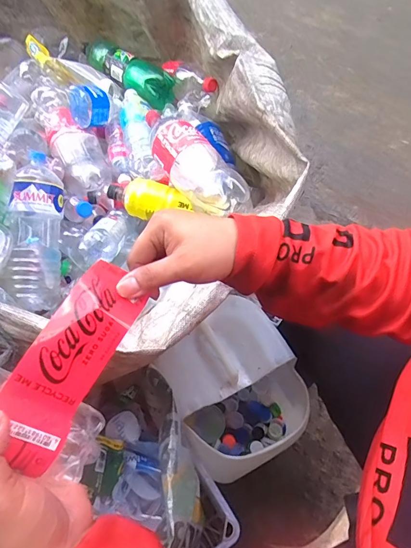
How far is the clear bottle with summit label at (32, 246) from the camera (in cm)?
75.0
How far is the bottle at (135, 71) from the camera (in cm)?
94.4
